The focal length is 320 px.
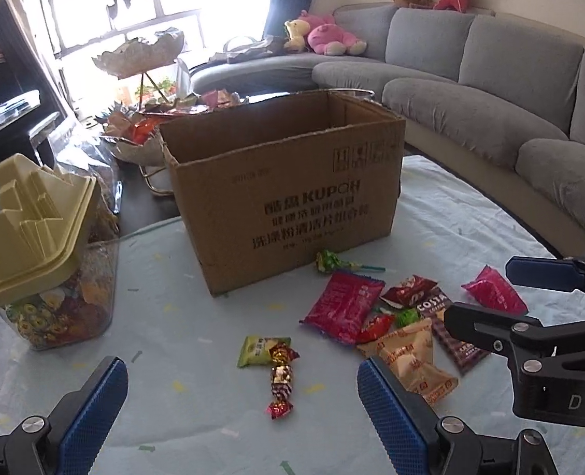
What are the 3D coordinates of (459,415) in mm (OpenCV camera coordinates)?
(142, 135, 202)

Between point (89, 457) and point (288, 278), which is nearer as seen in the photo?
point (89, 457)

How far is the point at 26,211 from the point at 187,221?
16.8 cm

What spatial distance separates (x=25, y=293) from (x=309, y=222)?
11.22 inches

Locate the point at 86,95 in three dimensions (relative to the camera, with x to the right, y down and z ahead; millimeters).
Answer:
(-2477, -1904, 3123)

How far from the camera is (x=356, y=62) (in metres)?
1.633

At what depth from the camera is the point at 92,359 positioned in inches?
9.94

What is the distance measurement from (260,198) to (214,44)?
4.252 metres

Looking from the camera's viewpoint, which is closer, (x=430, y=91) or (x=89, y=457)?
(x=89, y=457)

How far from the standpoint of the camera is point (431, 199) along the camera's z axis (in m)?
0.455

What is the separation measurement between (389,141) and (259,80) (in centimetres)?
173.4

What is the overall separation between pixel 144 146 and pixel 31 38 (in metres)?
2.518

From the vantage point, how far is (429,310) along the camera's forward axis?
0.928ft

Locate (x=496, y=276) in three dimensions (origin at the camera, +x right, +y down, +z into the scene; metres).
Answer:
(0.216, 0.033, 0.282)

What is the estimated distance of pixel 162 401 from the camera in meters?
0.223

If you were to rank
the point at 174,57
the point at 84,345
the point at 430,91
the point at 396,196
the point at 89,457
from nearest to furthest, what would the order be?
the point at 89,457, the point at 84,345, the point at 396,196, the point at 174,57, the point at 430,91

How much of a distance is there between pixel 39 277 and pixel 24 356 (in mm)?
133

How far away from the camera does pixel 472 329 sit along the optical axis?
4.93 inches

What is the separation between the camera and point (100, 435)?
0.068 metres

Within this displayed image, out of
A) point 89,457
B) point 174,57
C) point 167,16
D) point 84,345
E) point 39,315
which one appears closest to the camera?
point 89,457

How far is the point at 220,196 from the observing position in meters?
0.255

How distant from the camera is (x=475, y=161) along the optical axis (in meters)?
0.975

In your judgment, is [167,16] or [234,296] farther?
[167,16]
